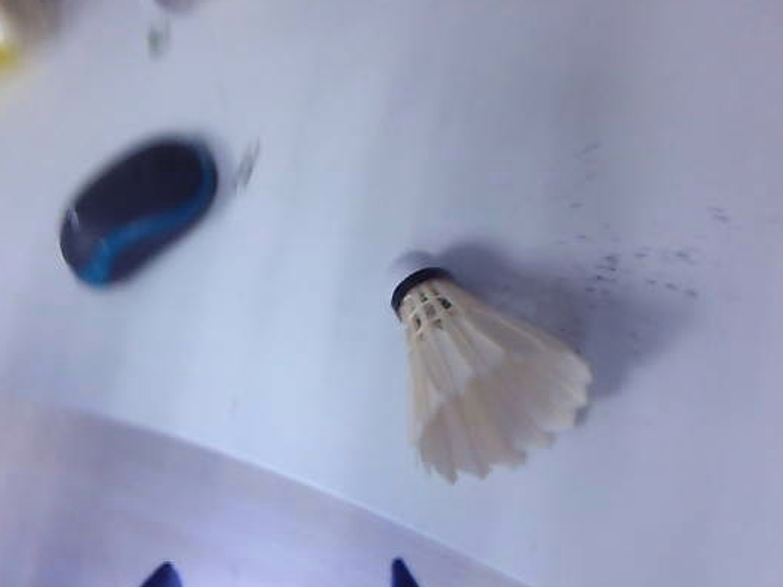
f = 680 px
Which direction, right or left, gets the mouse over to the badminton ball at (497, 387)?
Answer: right
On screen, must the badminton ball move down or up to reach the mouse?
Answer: up
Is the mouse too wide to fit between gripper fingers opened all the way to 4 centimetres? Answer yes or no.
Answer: yes
